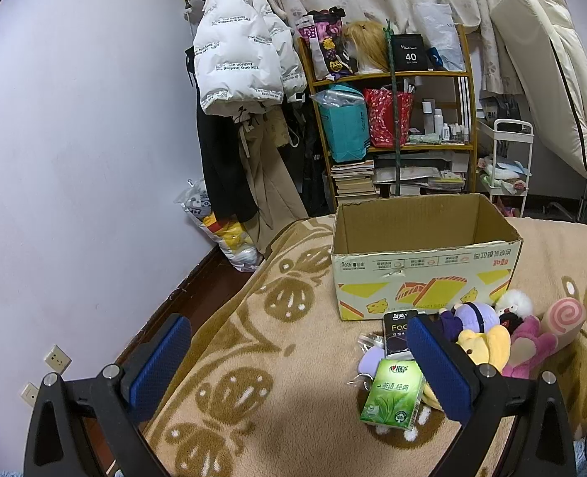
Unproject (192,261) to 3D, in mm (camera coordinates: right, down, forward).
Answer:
(-506, 114, 1207)

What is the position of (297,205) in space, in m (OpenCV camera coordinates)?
(0.017, -0.150, 1.175)

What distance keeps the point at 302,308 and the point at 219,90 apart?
0.637 metres

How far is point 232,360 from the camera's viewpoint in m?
0.340

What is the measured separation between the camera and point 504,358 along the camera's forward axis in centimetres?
16.3

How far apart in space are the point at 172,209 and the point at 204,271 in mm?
370

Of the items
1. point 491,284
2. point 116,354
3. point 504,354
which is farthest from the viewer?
point 116,354

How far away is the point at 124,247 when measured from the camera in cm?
86.9

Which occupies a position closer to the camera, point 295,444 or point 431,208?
point 295,444

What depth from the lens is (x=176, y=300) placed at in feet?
3.619

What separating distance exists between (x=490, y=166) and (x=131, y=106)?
1517mm

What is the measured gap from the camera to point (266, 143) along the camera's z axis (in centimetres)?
103.6

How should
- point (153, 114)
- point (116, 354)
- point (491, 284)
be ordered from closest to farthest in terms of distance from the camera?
point (491, 284) → point (116, 354) → point (153, 114)

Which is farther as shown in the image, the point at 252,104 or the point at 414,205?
the point at 252,104

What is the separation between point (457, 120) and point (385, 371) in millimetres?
1279

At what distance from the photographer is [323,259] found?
0.486m

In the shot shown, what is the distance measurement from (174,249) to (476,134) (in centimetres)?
144.8

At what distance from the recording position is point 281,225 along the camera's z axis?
1231 mm

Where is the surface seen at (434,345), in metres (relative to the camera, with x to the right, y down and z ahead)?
(0.051, 0.039, 0.076)

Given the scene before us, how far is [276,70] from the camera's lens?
0.711 meters

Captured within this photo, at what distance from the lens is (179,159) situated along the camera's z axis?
3.512 ft

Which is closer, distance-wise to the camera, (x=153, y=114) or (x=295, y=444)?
(x=295, y=444)

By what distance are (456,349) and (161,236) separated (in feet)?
3.786
